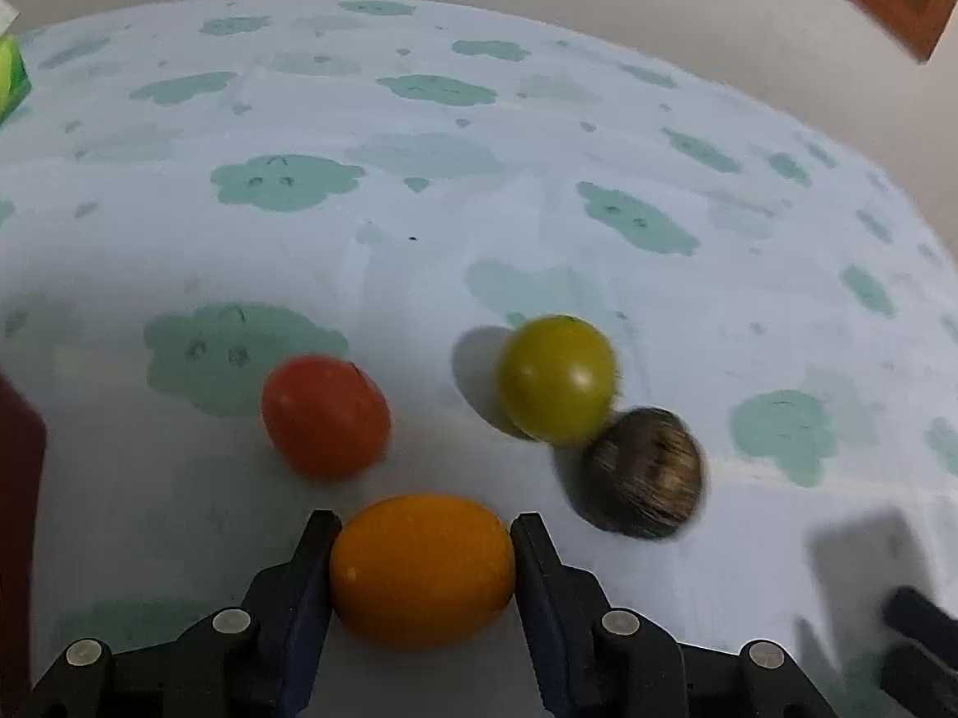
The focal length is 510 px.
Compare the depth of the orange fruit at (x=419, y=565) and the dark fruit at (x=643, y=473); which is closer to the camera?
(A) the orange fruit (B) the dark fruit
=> A
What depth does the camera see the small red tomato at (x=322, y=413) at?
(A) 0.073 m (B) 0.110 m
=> B
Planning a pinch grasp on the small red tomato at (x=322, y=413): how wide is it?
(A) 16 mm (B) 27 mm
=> B
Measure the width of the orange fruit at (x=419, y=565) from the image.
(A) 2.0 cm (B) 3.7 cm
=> B
